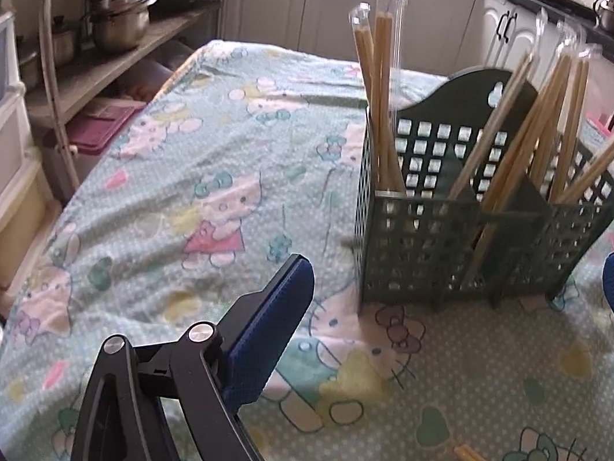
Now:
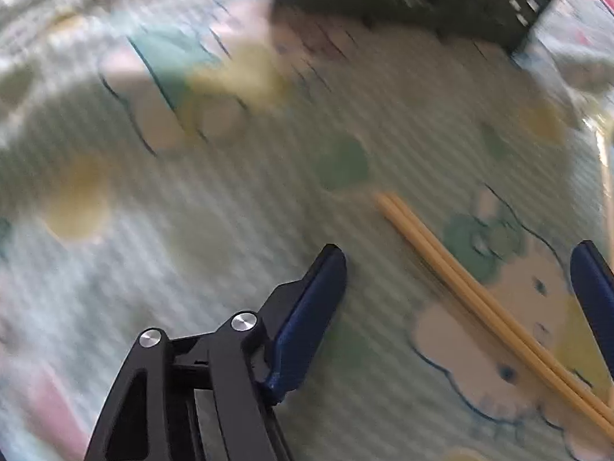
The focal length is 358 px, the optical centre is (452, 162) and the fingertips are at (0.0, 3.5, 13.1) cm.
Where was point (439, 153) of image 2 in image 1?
[495, 411]
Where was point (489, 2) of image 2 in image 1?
[528, 271]
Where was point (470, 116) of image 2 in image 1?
[516, 379]
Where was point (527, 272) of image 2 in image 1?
out of view
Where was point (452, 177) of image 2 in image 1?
[505, 426]
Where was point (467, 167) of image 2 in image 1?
[515, 417]
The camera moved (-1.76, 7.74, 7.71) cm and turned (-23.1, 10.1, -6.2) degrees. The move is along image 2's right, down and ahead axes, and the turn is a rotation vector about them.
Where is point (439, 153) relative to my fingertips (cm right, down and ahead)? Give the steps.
Match in image 1: (495, 411)
Lens distortion: too large to triangulate
Depth ≈ 16.2 cm
Right of the camera = (x − centre x) × depth ÷ focal length = (439 − 452) × 16.2 ÷ 358 = -0.6 cm
Down from the camera = (y − centre y) × depth ÷ focal length = (153 − 162) × 16.2 ÷ 358 = -0.4 cm
Offset = (right, down, depth) − fingertips = (-0.6, -0.4, 16.2) − (0.0, 3.5, 13.1) = (-0.6, -3.9, 3.1) cm
Between the fingers? no
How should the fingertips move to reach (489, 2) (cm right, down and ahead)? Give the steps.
Match in image 1: (528, 271)
Lens distortion: too large to triangulate
Depth ≈ 20.6 cm
Right of the camera ≈ 2.3 cm
Down from the camera ≈ -10.0 cm
Offset = (right, down, depth) − fingertips = (2.3, -10.0, 20.6) − (0.0, 3.5, 13.1) = (2.3, -13.5, 7.5) cm
Between the fingers? no
